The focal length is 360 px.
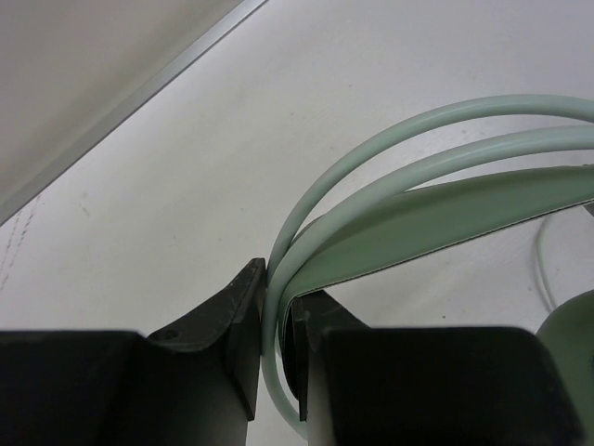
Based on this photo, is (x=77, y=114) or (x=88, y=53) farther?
(x=77, y=114)

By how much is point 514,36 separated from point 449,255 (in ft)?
0.840

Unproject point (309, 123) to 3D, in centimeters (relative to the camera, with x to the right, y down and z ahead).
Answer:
(1.2, -12.5, 43.2)

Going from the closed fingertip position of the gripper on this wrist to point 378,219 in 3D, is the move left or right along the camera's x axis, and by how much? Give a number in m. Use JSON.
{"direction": "right", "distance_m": 0.030}

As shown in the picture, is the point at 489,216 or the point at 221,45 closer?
the point at 489,216

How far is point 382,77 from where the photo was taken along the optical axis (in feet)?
1.386

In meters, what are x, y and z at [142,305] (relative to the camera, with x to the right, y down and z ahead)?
(-0.193, 0.094, 0.444)

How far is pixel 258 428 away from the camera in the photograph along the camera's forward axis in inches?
15.80

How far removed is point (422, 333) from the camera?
0.113ft

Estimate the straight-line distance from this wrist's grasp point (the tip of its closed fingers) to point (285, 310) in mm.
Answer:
38

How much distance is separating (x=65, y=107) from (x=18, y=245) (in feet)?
0.651

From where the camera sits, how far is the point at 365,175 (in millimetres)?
410

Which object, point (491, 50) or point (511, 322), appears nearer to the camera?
point (511, 322)

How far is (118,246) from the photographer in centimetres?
46.0

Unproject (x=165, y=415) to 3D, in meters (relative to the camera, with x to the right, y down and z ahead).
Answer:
(-0.015, 0.021, 0.041)

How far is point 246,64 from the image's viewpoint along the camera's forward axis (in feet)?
1.503

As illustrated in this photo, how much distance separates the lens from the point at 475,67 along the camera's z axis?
0.404 meters

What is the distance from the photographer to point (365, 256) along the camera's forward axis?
107mm

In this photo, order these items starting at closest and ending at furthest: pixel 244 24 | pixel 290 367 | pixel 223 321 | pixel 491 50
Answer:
pixel 223 321
pixel 290 367
pixel 491 50
pixel 244 24

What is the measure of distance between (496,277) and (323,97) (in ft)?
0.912

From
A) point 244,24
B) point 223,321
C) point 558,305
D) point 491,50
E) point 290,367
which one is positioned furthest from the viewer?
point 244,24

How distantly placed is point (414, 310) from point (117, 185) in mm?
397

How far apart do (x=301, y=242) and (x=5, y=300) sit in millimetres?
547

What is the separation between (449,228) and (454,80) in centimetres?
37.1

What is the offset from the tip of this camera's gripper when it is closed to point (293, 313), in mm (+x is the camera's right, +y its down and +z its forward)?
(4, 6, -56)

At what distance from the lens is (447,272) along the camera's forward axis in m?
0.383

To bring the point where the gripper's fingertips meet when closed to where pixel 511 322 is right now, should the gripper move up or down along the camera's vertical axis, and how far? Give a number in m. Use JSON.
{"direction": "down", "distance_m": 0.080}
